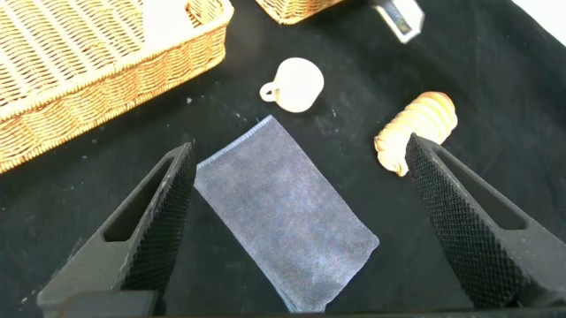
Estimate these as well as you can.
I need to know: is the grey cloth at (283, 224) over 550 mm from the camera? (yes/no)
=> no
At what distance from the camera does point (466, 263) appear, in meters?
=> 0.086 m
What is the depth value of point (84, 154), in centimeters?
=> 26.5 cm
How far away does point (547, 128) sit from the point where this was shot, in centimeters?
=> 46.1 cm
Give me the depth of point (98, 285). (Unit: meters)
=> 0.061 m
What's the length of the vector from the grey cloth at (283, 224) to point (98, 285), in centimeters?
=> 22.4 cm
